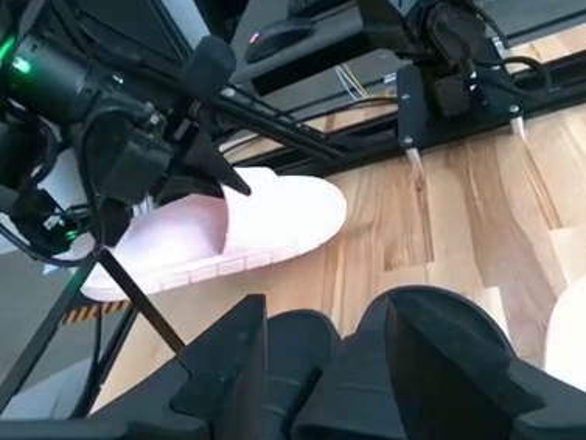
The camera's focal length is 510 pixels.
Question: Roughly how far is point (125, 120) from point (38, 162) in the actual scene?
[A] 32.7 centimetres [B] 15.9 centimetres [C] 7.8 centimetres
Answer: [C] 7.8 centimetres

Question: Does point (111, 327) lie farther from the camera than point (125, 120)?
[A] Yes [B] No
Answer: [A] Yes

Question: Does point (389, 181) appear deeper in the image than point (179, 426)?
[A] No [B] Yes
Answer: [B] Yes

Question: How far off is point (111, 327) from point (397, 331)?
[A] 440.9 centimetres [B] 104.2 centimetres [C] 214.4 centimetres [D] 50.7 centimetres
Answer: [D] 50.7 centimetres

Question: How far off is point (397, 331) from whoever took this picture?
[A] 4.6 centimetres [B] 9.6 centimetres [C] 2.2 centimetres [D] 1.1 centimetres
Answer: [B] 9.6 centimetres

